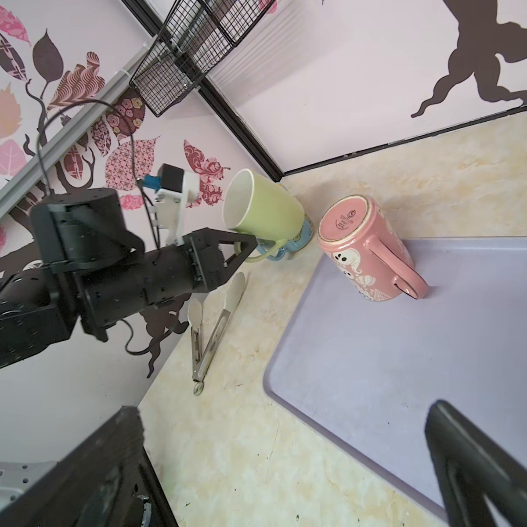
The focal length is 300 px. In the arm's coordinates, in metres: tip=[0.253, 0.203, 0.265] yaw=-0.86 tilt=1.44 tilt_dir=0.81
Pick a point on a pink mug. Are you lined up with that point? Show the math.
Pink mug: at (362, 241)
Where the gripper would land if lowered straight down: below the picture
Offset right in the picture ≈ 0.011 m
Offset up in the picture ≈ 0.243 m
Picture right, in the arm's axes = (cos(yaw), sin(yaw)) = (cos(-0.86), sin(-0.86)) = (0.652, -0.758)
Picture up, in the arm's axes = (-sin(yaw), cos(yaw)) = (0.758, 0.652)
Move = offset right × picture right + offset up × picture up = 0.011 × (0.652, -0.758) + 0.243 × (0.758, 0.652) = (0.191, 0.150) m
Goal = tip + move = (0.253, 0.203) + (0.191, 0.150) = (0.444, 0.353) m
Distance to move = √(0.191² + 0.150²) = 0.243 m
Lined up (within 0.02 m)? 0.243 ≥ 0.02, so no
